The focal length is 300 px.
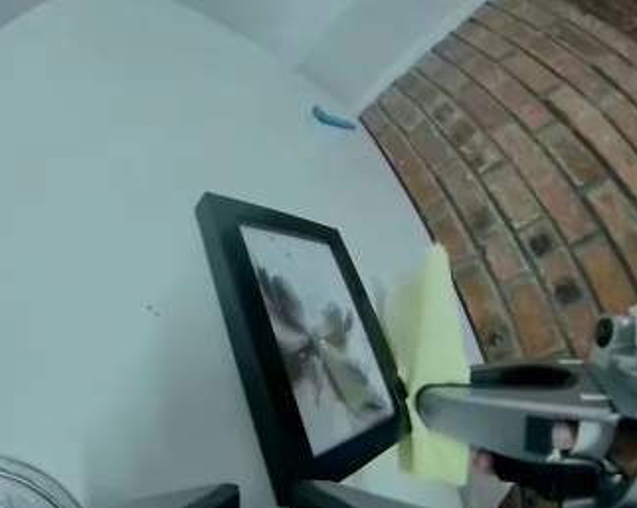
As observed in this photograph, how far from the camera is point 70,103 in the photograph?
13.9cm

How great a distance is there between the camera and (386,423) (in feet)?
0.49

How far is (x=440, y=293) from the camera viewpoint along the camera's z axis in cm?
17.5

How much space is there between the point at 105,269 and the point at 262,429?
9.0 centimetres

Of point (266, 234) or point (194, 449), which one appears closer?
point (194, 449)

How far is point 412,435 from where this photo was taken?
0.528 ft

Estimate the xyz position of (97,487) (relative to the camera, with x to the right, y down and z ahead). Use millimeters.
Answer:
(-63, 65, 53)

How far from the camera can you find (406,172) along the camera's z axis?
0.62 m

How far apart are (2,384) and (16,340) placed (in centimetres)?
1.5

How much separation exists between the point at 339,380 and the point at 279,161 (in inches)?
7.80

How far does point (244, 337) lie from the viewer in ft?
0.39

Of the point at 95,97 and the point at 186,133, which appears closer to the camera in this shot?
the point at 95,97

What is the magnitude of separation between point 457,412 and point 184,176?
7.94 inches

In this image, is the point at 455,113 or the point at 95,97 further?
the point at 455,113

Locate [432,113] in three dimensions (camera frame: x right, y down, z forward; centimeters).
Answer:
(23.3, -29.2, 61.8)

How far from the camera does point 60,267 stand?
87mm

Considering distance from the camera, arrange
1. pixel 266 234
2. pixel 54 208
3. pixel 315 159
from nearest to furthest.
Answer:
1. pixel 54 208
2. pixel 266 234
3. pixel 315 159

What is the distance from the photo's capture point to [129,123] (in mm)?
163

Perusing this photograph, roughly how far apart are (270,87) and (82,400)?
0.43m

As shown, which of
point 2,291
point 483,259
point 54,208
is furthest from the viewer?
point 483,259

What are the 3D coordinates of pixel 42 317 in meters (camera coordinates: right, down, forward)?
(-0.090, 0.015, 0.072)

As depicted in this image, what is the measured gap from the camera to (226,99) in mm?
279

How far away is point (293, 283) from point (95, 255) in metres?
0.10
